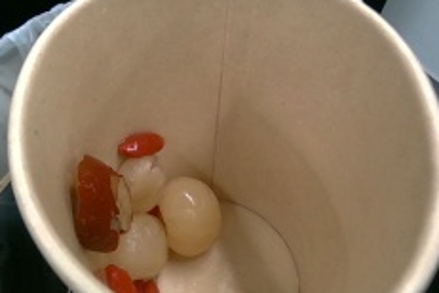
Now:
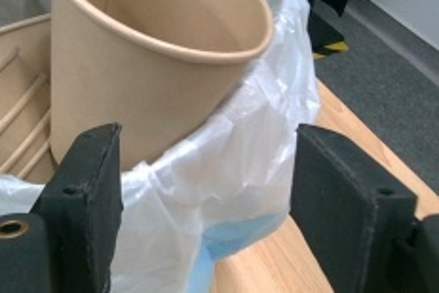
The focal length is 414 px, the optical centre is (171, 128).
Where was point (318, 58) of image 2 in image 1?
hidden
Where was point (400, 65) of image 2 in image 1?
hidden
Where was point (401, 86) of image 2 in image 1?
hidden
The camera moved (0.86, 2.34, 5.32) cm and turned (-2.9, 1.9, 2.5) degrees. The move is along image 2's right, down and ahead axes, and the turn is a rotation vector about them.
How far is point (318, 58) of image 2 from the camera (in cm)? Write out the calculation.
Match in image 1: hidden, so can't triangulate
Depth ~ 153.6 cm
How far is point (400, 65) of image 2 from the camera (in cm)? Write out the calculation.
Match in image 1: hidden, so can't triangulate
Depth ~ 151.7 cm
